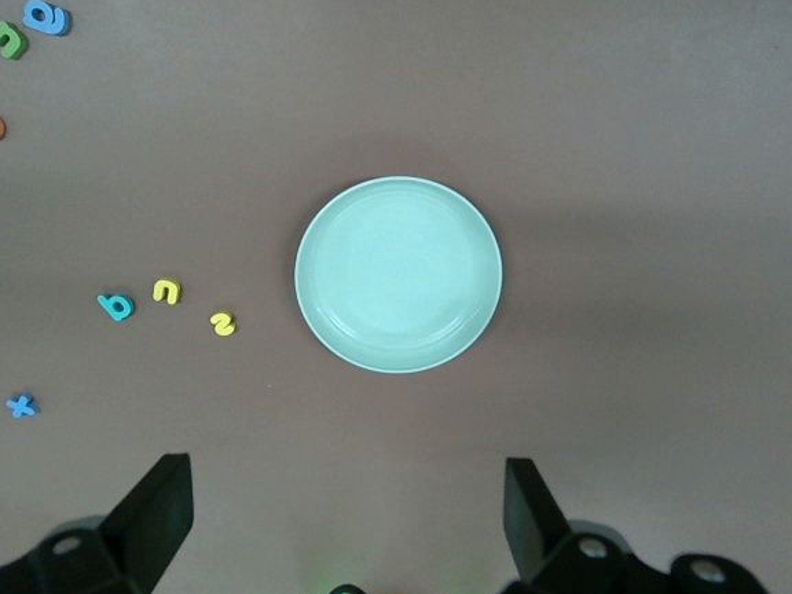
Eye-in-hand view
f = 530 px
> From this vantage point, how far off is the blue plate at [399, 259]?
~52.6 centimetres
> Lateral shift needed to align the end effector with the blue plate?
2.5 centimetres right
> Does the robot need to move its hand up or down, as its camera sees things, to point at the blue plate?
up
